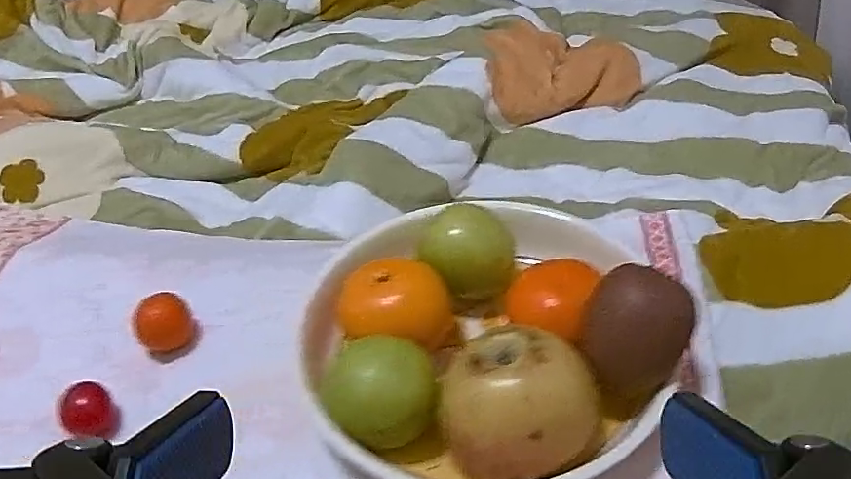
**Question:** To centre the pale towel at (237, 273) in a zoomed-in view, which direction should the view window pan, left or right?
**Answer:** Left.

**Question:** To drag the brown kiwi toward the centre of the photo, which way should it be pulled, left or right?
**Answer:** Left.

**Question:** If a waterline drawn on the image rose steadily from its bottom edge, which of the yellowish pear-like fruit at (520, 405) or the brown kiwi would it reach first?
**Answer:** The yellowish pear-like fruit.

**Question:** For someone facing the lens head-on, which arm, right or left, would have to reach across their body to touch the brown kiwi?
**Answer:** Right.

